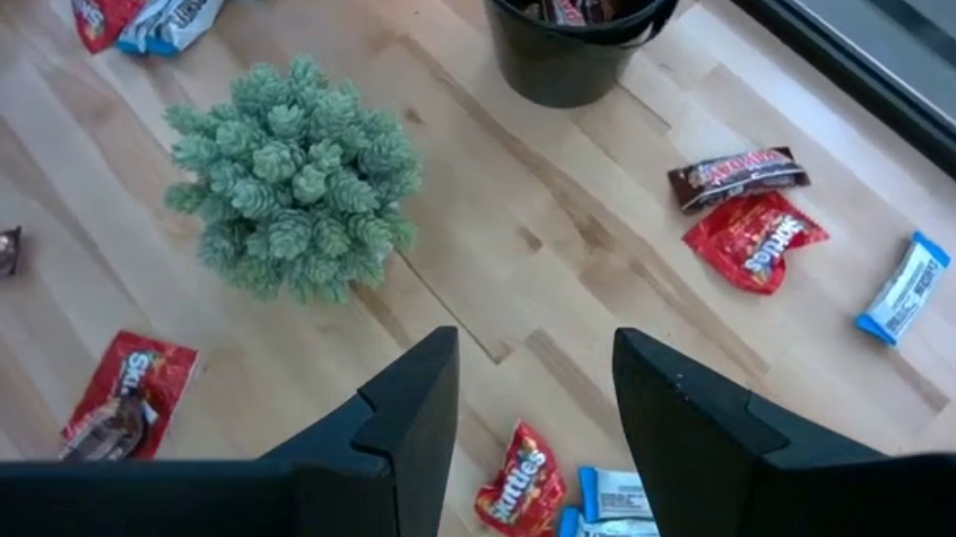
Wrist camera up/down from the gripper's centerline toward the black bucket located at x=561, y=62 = up
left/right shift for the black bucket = 1 inch to the right
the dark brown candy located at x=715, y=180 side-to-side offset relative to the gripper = 6 inches to the right
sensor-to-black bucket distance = 14 inches
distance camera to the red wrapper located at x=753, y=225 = 15 inches
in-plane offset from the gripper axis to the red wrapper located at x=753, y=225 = 7 inches to the right / 2 inches down
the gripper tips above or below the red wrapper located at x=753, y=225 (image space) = below
